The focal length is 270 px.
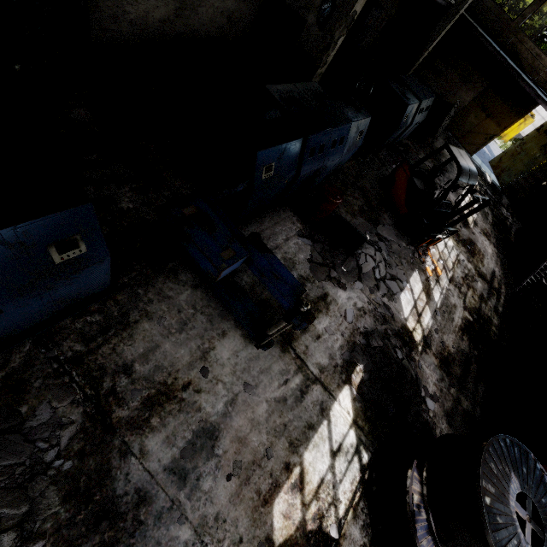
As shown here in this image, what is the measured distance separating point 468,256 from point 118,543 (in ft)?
42.3

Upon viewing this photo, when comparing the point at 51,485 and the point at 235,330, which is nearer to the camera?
the point at 51,485

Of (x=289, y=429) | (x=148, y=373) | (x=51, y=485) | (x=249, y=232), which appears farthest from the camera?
(x=249, y=232)

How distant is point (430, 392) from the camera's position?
21.7ft

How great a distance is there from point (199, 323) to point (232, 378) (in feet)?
3.54

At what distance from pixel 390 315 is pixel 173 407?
559 centimetres

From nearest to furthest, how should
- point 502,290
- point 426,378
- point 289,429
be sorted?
point 289,429 → point 426,378 → point 502,290

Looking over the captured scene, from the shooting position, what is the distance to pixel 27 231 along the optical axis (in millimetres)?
2662

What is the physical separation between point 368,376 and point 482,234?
36.1 ft

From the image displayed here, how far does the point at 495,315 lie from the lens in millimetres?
9836

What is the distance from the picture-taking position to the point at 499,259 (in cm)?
1237

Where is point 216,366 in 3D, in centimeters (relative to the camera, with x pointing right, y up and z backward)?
(-95, -155, -457)

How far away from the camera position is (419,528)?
4004 millimetres

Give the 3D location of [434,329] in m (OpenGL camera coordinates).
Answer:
(4.58, -1.59, -7.78)

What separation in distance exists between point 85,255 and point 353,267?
582 cm

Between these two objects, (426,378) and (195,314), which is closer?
(195,314)

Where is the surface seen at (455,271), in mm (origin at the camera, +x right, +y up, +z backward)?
(6578, 77, -9906)

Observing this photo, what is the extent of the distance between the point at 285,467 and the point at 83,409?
10.1 feet

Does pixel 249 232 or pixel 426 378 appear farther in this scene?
pixel 426 378

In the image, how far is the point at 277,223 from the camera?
6738 millimetres

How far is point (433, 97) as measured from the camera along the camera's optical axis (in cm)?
1230

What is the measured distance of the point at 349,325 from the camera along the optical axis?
20.9 ft

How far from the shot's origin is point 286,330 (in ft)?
18.1
